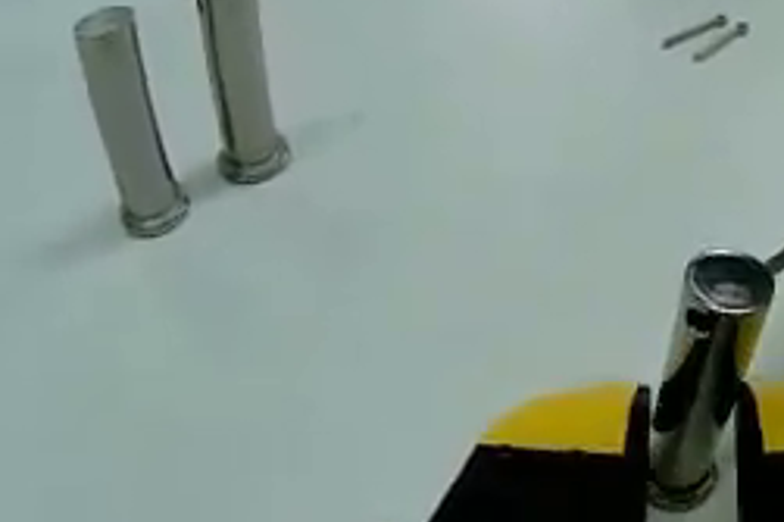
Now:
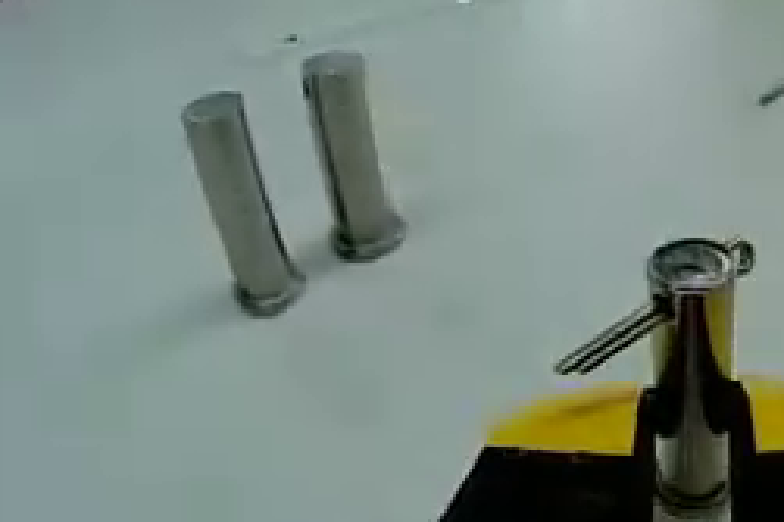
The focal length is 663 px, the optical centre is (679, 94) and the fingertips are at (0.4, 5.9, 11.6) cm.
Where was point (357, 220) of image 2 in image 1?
[244, 142]
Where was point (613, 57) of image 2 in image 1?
out of view
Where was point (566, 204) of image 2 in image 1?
[459, 136]
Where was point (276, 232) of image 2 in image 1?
[162, 152]
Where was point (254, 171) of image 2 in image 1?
[143, 89]
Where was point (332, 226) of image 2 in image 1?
[220, 148]
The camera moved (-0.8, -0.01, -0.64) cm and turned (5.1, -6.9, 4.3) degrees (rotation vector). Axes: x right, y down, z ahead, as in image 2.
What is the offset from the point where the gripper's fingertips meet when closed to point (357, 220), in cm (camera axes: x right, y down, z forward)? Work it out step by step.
Same point in image 1: (244, 142)
Lens distortion: too large to triangulate
Depth by eye: about 19.4 cm
Right of the camera: about -10.4 cm
Down from the camera: about 4.1 cm
Offset = (right, down, depth) - fingertips = (-10.4, 4.1, 19.4) - (0.4, 5.9, 11.6) = (-10.8, -1.8, 7.8) cm
Would closing now pinch that exact spot? no
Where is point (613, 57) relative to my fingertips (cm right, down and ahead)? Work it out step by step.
Same point in image 1: out of view, so can't triangulate
Depth by eye: about 36.5 cm
Right of the camera = (x - centre x) * depth / focal length = (613 - 679) * 36.5 / 663 = -3.6 cm
Down from the camera = (y - centre y) * depth / focal length = (57 - 94) * 36.5 / 663 = -2.0 cm
Offset = (right, down, depth) - fingertips = (-3.6, -2.0, 36.5) - (0.4, 5.9, 11.6) = (-4.0, -7.9, 24.9) cm
Would closing now pinch that exact spot? no
